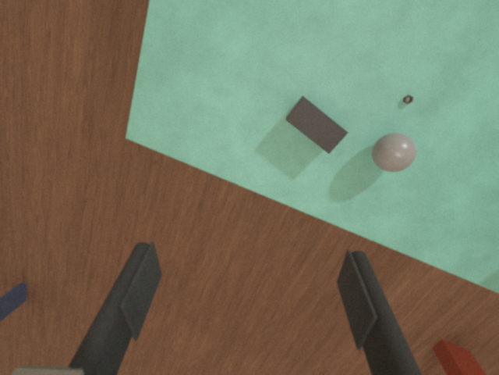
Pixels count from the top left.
(1) Do I correct left or right to get aligned with the block?
Solution: Right.
(2) Distance between end-effector fingertips and the ball in millimeters?
Solution: 273 millimeters.
(3) what's the forward distance to the nut from the fingertips along the approach axis
Use millimeters.
Solution: 262 millimeters.
(4) Left or right of the gripper: the surface at (244, 170)?
Solution: Left.
